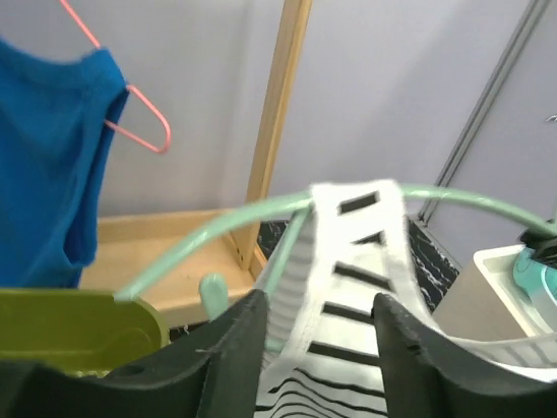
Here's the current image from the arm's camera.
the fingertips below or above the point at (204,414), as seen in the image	above
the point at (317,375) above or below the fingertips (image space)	below
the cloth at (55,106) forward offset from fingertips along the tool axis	27.3cm
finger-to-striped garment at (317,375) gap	5.3cm
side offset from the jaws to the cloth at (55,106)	26.7cm left
